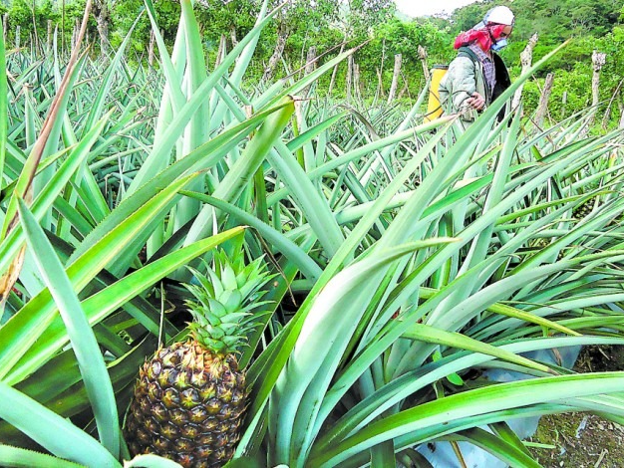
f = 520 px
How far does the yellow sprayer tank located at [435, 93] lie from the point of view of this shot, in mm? 3440 mm, roughly.
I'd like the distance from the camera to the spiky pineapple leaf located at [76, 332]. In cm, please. Close to 84.6 cm.
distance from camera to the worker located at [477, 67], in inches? Roughly 128.8 in.
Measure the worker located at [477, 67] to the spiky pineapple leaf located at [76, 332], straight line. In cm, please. Estimated: 305.2 cm.
